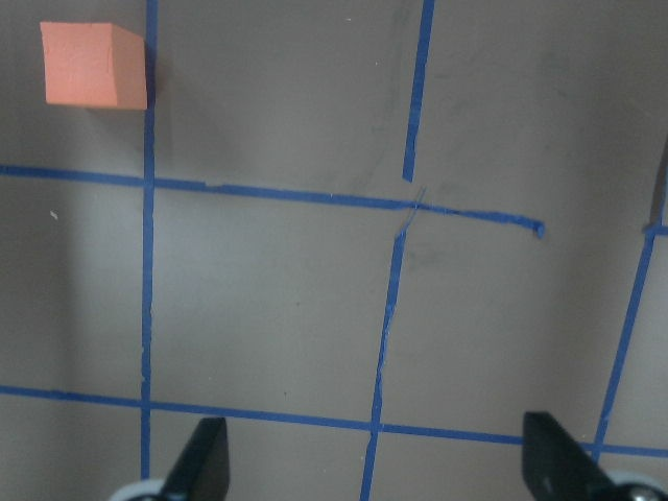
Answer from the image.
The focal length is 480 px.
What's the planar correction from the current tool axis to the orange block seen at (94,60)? Left 20.6 cm and up 18.6 cm
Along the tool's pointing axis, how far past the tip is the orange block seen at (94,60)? Approximately 24.2 cm
